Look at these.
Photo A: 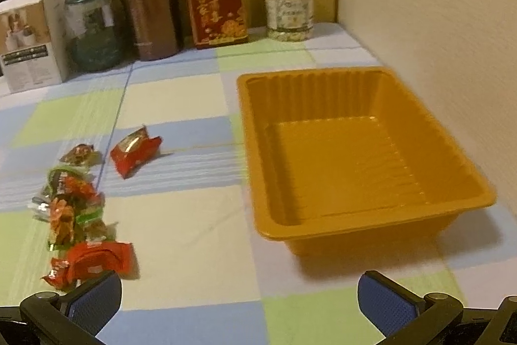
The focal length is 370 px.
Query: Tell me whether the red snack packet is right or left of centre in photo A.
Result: left
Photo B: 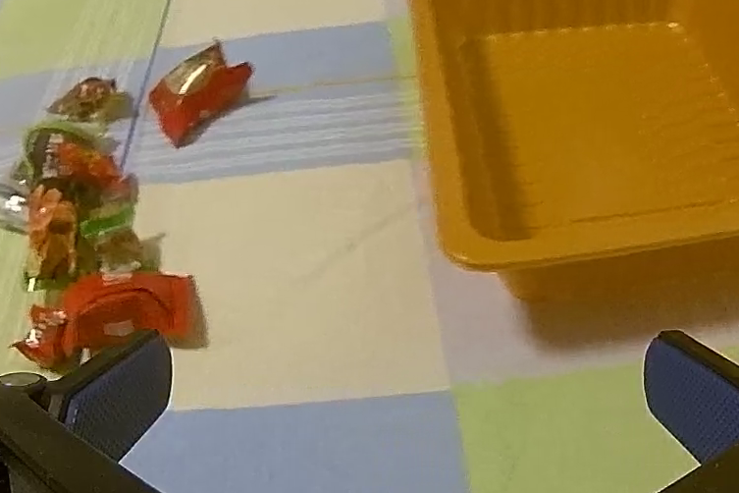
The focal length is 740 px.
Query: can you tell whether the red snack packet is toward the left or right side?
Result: left
